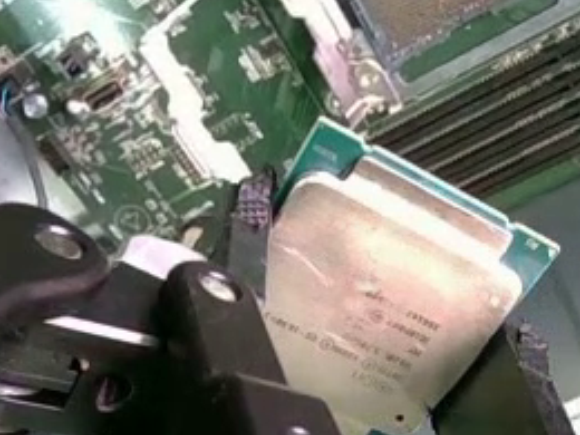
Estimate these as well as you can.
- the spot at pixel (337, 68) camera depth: 11.0 inches.
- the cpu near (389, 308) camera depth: 5.9 inches.
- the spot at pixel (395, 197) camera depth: 5.9 inches.
